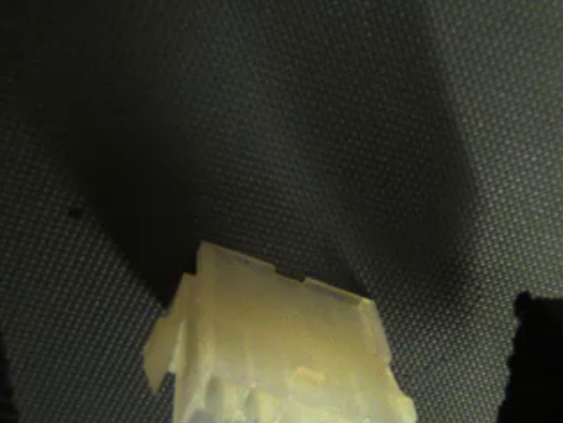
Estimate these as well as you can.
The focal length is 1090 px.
The camera sees the spot at x=201, y=11 at a depth of 5.0 inches.
The spot at x=201, y=11 and the spot at x=398, y=79 are 1.0 inches apart.
The photo places the spot at x=544, y=205 at a depth of 5.7 inches.
The distance from the camera to the spot at x=398, y=79 is 5.3 inches.
The spot at x=298, y=4 appears at a camera distance of 5.0 inches.
From the viewpoint of this photo, the spot at x=388, y=273 is 5.7 inches away.
The spot at x=517, y=158 lies at roughly 5.5 inches from the camera.
Seen from the camera, the spot at x=183, y=25 lies at a depth of 5.0 inches.
